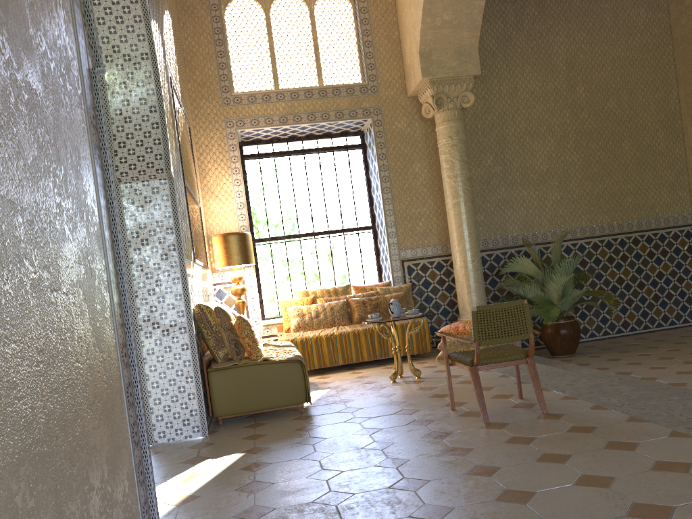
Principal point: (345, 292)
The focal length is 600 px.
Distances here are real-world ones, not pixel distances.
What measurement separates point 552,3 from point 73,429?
13.9 meters

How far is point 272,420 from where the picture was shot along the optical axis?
299 inches

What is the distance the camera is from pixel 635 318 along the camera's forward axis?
13.4m

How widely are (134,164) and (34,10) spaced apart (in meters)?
4.34

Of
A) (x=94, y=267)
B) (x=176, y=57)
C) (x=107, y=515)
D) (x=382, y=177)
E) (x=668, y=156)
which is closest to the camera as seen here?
(x=107, y=515)

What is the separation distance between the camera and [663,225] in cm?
1354

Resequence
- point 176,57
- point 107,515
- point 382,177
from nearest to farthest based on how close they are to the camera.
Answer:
point 107,515 → point 176,57 → point 382,177

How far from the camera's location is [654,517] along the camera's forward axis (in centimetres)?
355

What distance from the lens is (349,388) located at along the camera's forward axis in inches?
360

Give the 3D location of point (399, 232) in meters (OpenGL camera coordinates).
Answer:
(1.12, 1.27, -12.63)

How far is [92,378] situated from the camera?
2839mm

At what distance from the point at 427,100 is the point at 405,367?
546 cm

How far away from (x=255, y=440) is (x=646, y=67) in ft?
40.5

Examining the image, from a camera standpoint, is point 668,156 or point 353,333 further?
point 668,156

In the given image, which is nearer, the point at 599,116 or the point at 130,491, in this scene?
the point at 130,491

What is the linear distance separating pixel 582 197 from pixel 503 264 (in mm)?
2376

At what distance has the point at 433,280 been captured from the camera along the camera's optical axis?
12.7m

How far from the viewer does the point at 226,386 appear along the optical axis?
297 inches

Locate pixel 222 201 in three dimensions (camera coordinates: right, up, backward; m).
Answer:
(-2.49, 1.86, -12.09)

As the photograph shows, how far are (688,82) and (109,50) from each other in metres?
12.3

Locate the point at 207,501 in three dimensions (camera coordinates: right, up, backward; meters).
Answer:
(-1.12, -1.69, -4.84)

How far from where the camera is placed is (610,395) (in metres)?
6.65

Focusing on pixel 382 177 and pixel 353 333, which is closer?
pixel 353 333
